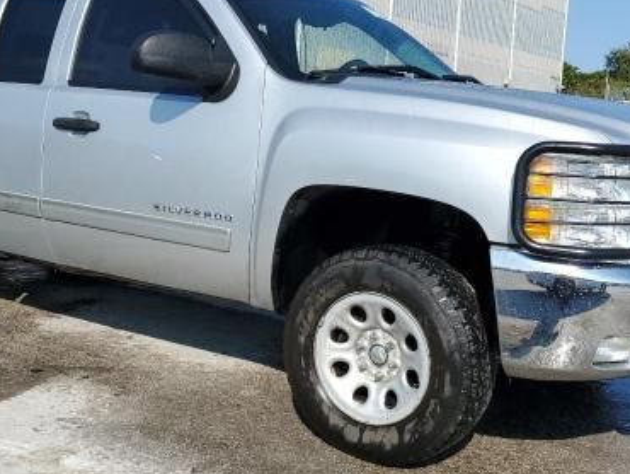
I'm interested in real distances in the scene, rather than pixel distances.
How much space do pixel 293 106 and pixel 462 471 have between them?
5.12 ft

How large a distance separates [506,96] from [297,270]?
1.12m

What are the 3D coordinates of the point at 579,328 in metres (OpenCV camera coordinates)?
(0.88, 0.30, 3.04)

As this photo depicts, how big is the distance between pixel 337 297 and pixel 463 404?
63 centimetres

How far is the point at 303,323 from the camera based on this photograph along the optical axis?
11.6 ft

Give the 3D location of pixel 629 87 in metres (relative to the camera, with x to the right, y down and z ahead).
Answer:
(24.99, -11.81, 73.84)

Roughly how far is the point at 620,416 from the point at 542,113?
1827mm

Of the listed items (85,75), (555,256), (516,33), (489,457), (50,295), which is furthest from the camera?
(516,33)

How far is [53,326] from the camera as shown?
17.1ft

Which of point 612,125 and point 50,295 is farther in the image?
point 50,295

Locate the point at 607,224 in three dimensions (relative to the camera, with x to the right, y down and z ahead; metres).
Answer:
(0.97, -0.04, 3.06)

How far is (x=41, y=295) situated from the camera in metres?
5.98

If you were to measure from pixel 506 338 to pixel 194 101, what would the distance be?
165 centimetres

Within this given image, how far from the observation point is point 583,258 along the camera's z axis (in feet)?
9.90

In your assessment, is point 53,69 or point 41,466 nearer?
point 41,466

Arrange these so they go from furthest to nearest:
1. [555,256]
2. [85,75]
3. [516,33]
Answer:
[516,33], [85,75], [555,256]

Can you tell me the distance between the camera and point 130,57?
13.0 feet

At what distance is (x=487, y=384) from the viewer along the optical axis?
10.7ft

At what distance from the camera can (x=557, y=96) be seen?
12.3 feet

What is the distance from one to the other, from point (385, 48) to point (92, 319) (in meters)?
2.39

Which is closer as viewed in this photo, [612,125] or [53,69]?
[612,125]

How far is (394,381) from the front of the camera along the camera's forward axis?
341 centimetres

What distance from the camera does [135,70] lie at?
376cm
